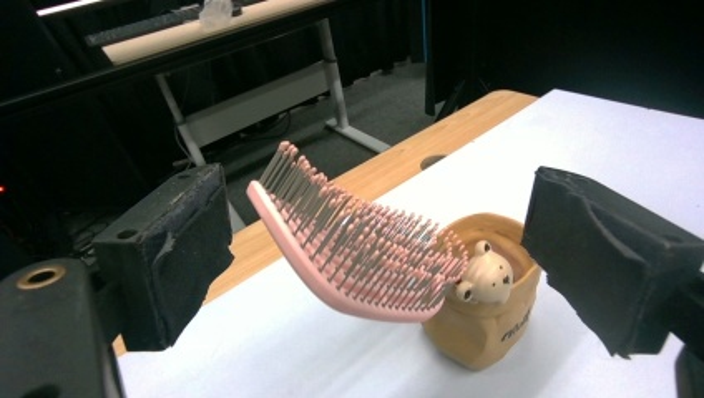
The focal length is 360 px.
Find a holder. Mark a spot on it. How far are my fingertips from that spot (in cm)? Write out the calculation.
Where the fingertips would meet: pixel (384, 205), depth ≈ 11.2 cm
Holder: pixel (485, 337), depth ≈ 22.5 cm
Ahead = object depth - fingertip depth = 22.5 - 11.2 = 11.3 cm
Right of the fingertips ≈ 7.4 cm
Down from the fingertips ≈ 8.5 cm
Distance = √(ahead² + right² + down²) = √(11.3² + 7.4² + 8.5²) = 16.0 cm
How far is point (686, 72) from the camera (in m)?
0.807
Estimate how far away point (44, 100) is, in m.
0.747
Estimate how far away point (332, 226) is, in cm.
13.6
